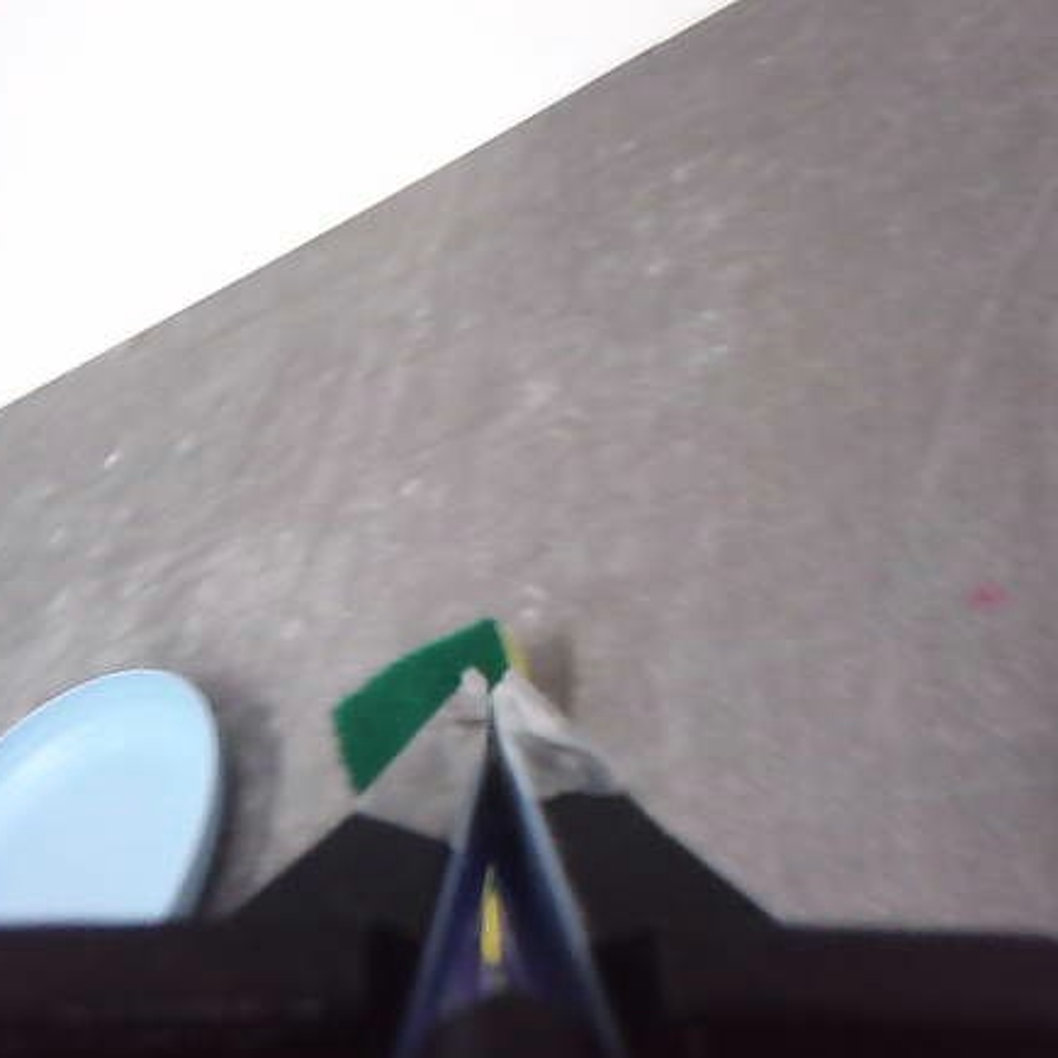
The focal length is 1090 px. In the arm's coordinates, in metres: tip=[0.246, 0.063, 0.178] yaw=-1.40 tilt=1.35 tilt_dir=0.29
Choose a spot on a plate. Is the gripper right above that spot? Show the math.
Plate: at (64, 833)
Where the gripper would land: below the image
Offset right in the image: about -0.295 m
Offset up in the image: about 0.205 m
Image right, in the arm's axes = (cos(yaw), sin(yaw)) = (cos(-1.40), sin(-1.40)) = (0.170, -0.985)
Image up, in the arm's axes = (-sin(yaw), cos(yaw)) = (0.985, 0.170)
Move = offset right * image right + offset up * image up = -0.295 * (0.170, -0.985) + 0.205 * (0.985, 0.170) = (0.152, 0.325) m
Goal = tip + move = (0.246, 0.063) + (0.152, 0.325) = (0.398, 0.388) m
Distance to move = sqrt(0.152^2 + 0.325^2) = 0.359 m
Lined up (within 0.02 m)? 0.359 >= 0.02, so no
